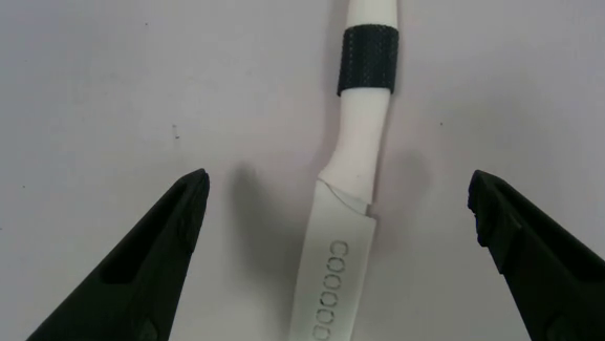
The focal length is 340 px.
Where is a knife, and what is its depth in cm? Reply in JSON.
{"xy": [341, 226], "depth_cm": 13.5}
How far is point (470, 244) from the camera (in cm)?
14.1
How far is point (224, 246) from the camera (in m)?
0.140
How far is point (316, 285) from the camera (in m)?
0.138
